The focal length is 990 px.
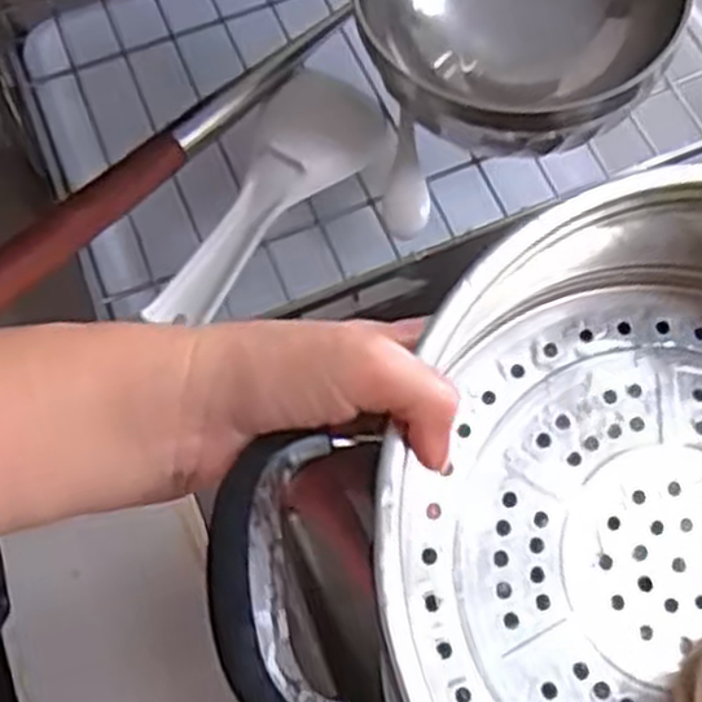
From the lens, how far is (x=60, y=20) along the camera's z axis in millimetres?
572

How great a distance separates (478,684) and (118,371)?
19.7 centimetres

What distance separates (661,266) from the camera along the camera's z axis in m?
0.436

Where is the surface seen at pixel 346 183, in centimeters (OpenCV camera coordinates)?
(-0.2, -8.2, 48.7)

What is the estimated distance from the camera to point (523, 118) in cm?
41.8

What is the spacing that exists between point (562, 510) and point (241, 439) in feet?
0.537

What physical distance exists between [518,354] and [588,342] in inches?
1.37

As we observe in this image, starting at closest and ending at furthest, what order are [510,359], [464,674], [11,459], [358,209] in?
[11,459] < [464,674] < [510,359] < [358,209]

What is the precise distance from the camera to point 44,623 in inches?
17.98

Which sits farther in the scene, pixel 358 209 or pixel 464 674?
pixel 358 209

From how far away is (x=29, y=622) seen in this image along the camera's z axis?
45.6 cm

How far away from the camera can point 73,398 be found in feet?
1.007

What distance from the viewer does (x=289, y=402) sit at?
31.7cm

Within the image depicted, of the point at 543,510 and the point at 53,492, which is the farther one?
the point at 543,510

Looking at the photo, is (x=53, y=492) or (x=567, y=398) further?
(x=567, y=398)

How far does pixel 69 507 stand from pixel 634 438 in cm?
24.0

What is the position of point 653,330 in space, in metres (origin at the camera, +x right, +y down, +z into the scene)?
(0.140, -0.009, 0.451)

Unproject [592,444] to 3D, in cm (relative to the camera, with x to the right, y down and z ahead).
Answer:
(10.6, 4.1, 43.1)

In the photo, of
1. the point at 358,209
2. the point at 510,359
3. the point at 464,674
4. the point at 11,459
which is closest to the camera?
the point at 11,459

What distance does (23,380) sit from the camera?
0.304 m

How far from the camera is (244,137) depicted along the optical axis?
19.25 inches

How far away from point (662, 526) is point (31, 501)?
0.257 m

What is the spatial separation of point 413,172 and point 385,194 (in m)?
0.018
